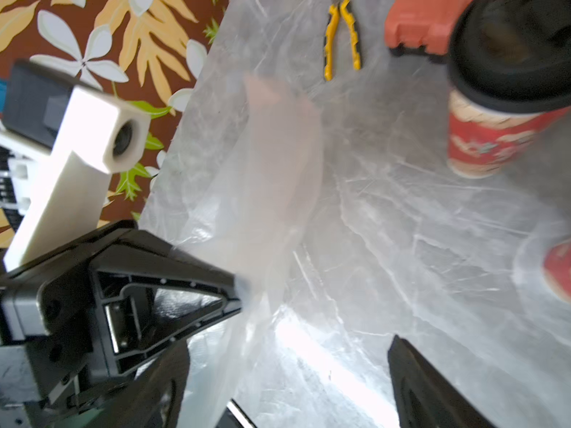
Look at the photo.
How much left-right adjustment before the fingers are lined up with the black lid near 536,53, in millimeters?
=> It's 134 mm right.
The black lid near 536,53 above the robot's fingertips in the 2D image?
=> Yes.
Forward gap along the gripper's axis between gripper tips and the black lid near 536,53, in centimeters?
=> Approx. 9.1 cm.
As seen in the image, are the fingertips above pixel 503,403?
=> Yes.
